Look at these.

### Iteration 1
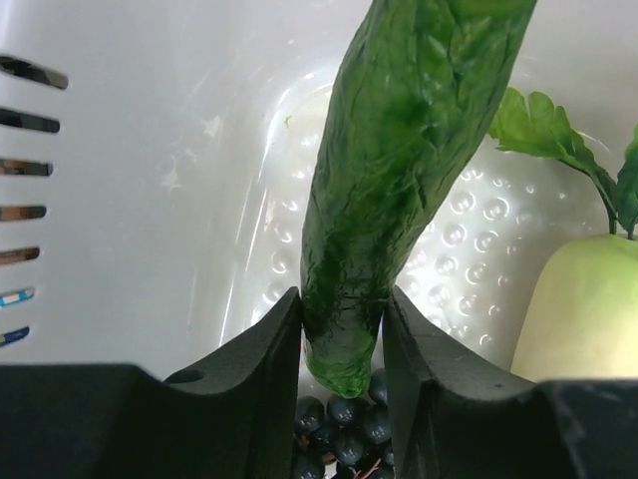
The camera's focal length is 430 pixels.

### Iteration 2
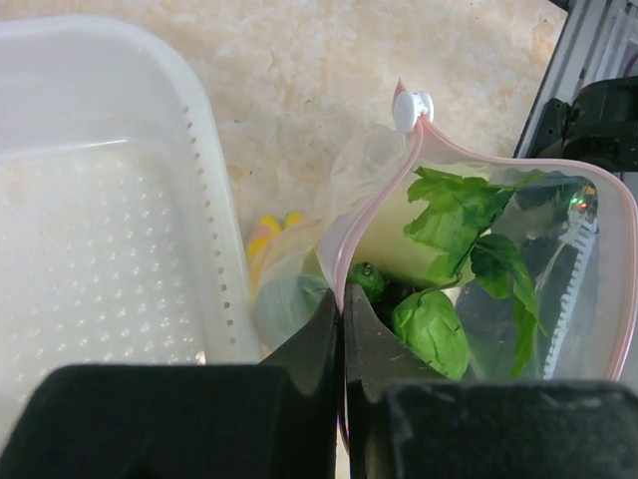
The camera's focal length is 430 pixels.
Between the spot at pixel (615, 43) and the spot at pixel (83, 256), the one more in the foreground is the spot at pixel (83, 256).
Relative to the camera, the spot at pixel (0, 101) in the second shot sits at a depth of 368 mm.
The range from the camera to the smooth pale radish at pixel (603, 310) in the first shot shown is 173 mm.
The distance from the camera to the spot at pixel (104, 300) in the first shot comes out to 167 mm.
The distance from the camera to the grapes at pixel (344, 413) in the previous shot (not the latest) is 219 mm.
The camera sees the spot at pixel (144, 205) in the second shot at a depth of 437 mm.
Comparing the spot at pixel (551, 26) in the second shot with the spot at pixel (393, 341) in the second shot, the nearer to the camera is the spot at pixel (393, 341) in the second shot.
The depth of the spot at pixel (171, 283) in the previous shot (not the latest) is 216 mm.
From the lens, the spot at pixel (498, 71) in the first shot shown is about 63 mm away.
